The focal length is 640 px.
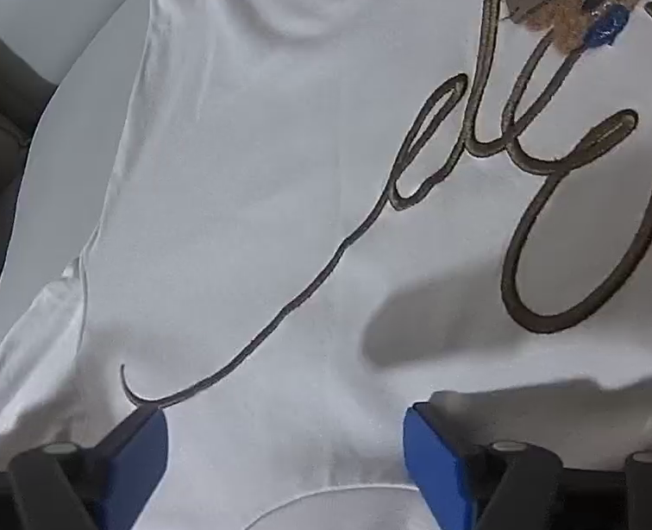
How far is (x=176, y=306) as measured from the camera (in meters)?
0.296

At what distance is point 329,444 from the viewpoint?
0.607 ft

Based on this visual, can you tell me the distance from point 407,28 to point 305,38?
7.3cm

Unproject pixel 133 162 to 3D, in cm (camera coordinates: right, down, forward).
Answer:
(-12.8, -6.9, 41.3)

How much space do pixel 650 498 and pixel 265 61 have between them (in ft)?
0.924

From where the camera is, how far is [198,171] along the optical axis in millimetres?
327

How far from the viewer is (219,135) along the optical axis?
322 millimetres

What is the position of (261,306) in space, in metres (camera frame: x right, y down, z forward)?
(-0.024, 0.015, 0.240)

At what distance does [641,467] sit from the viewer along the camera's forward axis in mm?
87

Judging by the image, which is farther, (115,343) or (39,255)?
(39,255)

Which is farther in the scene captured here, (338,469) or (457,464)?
(338,469)

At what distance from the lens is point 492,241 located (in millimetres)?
166

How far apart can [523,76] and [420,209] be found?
0.166ft

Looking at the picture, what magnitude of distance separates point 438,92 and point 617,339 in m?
0.108

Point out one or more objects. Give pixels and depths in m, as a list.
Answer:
- white shirt (363,85): 0.239 m

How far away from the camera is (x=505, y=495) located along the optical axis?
0.266ft

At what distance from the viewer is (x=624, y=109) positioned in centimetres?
14.4

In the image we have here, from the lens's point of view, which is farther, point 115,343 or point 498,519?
point 115,343
